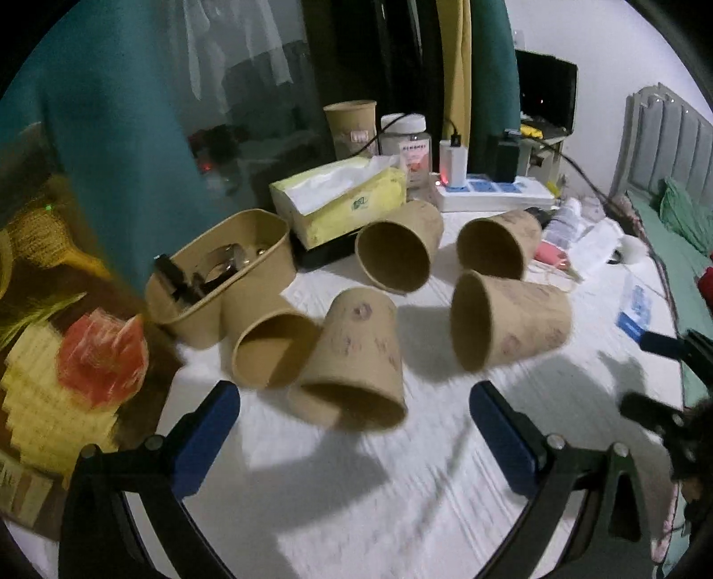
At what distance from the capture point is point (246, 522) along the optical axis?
139mm

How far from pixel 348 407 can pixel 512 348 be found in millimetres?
122

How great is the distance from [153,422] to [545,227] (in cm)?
49.6

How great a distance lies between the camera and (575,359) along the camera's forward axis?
0.595 ft

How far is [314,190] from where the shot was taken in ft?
0.815

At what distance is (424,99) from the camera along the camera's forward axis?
2.140 feet

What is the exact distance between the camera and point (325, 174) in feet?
0.874

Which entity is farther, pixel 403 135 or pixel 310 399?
pixel 403 135

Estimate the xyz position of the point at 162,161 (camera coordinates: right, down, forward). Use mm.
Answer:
(-188, -141, 194)

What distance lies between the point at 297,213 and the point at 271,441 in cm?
20.4

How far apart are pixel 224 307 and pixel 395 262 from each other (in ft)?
0.545

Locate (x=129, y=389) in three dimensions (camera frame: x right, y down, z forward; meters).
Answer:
(-0.184, 0.070, 0.161)

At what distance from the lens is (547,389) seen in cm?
17.3

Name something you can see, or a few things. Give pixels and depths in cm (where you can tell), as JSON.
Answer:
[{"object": "tissue box", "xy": [343, 196], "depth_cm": 25.3}, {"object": "power strip", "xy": [495, 192], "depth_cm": 32.4}, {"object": "paper bowl", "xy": [223, 272]}]

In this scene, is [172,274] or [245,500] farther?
[172,274]

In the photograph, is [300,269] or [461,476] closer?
[461,476]

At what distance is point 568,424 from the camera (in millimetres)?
149

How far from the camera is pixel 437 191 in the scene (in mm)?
341
